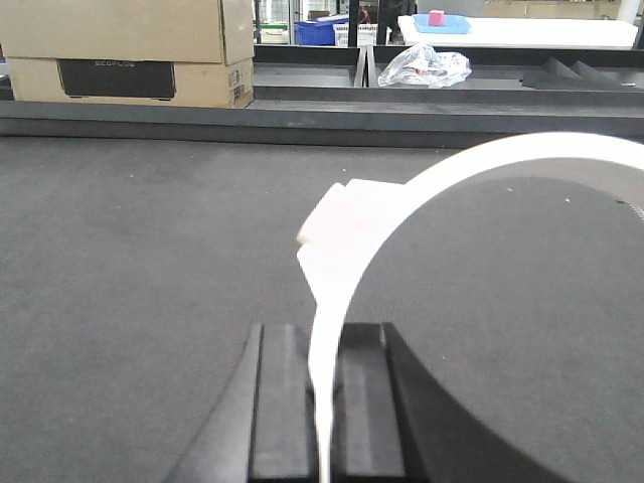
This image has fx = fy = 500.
depth of the surface at (124,407) (inches) = 17.8
Distance (the surface at (472,350), the surface at (340,157)) (inches) = 22.2
larger camera distance the surface at (602,352) or the surface at (233,84) = surface at (233,84)
closer to camera (the surface at (472,350) vs the surface at (173,52)) = surface at (472,350)
